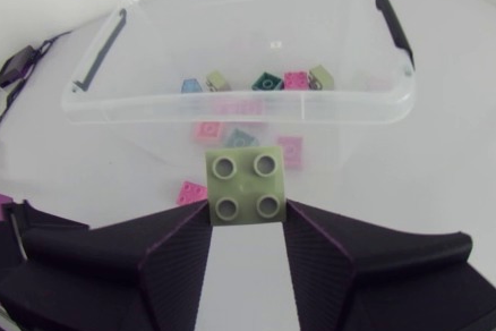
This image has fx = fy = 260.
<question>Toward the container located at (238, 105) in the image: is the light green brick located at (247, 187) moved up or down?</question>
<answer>Up.</answer>
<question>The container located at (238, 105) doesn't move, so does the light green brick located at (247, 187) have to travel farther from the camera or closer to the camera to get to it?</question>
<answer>Farther.</answer>
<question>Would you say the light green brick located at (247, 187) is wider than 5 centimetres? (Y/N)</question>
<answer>N.</answer>
